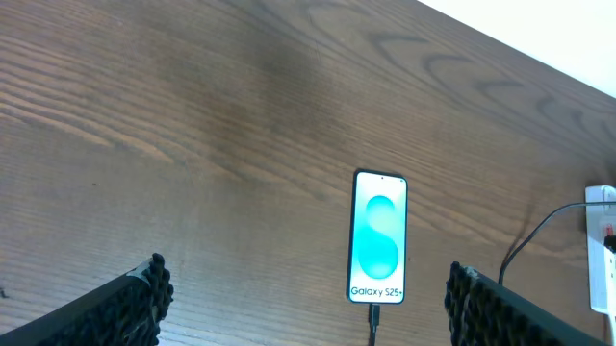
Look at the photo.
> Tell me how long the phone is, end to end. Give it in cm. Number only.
15.8
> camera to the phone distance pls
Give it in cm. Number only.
38.4
